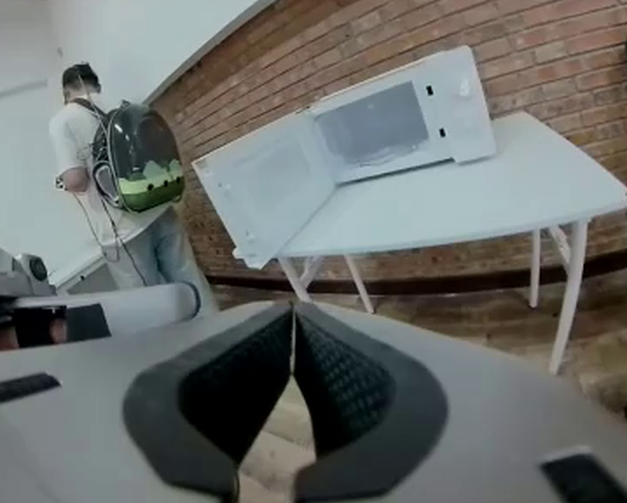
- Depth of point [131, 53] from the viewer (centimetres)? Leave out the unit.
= 97.2
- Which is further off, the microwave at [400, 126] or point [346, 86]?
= point [346, 86]
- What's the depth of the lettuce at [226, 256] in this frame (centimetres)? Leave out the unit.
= No lettuce in this image
